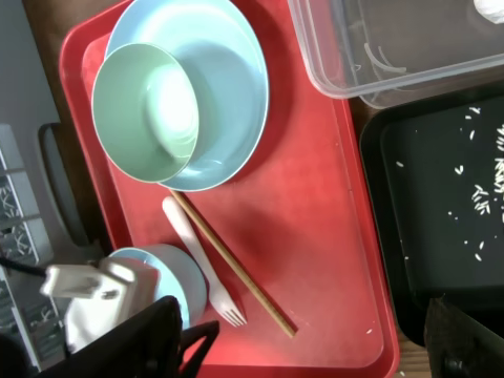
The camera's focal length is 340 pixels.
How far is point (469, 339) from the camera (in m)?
0.07
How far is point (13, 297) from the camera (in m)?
0.33
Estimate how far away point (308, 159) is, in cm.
30.3
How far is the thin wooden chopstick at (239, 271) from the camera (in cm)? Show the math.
True size ≈ 19.1 cm
Edges: (173, 191), (293, 336)
Size in the image = √((293 − 173)² + (336 − 191)²) = 188 px
Depth = focal length × true size / size in the image = 340 × 19.1 / 188 = 34.5 cm
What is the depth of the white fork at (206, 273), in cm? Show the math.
True size ≈ 15.5 cm
Edges: (164, 198), (236, 325)
Size in the image = √((236 − 164)² + (325 − 198)²) = 146 px
Depth = focal length × true size / size in the image = 340 × 15.5 / 146 = 36.1 cm
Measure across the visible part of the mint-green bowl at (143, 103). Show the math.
True size ≈ 12.0 cm
Edges: (145, 43), (145, 181)
Size in the image = 181 − 43 = 138 px
